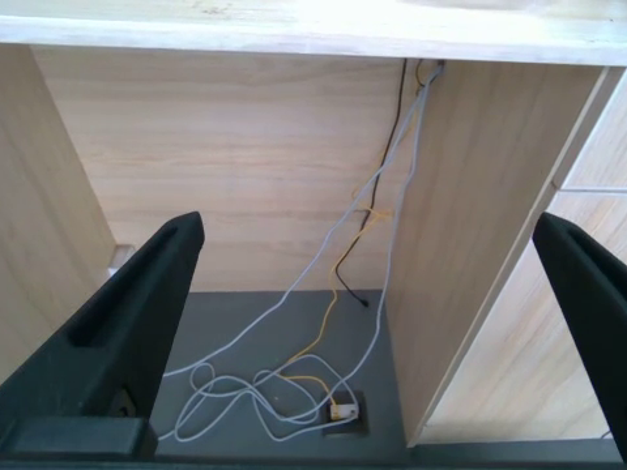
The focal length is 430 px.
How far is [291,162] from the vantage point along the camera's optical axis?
3.483 ft

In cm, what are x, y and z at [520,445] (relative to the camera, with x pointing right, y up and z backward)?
(48.4, -49.2, -99.0)

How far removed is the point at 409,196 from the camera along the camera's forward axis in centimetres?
105.2

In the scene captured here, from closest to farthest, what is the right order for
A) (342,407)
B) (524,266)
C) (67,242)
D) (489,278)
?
(524,266) → (489,278) → (67,242) → (342,407)

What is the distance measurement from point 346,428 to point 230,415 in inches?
12.13

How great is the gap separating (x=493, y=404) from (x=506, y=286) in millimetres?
384

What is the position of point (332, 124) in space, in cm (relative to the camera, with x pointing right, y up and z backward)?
(4.6, 24.6, -98.8)

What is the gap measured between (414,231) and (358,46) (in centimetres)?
74.5

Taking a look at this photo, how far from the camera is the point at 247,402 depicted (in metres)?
1.189

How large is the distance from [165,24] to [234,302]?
1.185m

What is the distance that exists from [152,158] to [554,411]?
1.024 meters

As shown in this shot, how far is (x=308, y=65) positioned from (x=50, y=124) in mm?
543

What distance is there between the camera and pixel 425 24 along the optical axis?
1.075ft

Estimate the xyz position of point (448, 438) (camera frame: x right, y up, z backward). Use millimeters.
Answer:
(313, -468, -987)

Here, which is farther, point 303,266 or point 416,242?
point 303,266

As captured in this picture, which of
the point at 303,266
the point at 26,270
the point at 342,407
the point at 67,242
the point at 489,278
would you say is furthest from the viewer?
the point at 303,266

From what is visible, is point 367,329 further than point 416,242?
Yes

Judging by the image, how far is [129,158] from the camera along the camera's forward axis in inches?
41.86

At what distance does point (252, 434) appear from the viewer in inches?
44.83

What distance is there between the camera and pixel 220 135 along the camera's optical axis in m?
1.014

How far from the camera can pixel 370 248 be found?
1272 millimetres

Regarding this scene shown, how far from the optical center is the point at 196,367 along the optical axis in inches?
49.40

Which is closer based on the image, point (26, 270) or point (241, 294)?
point (26, 270)
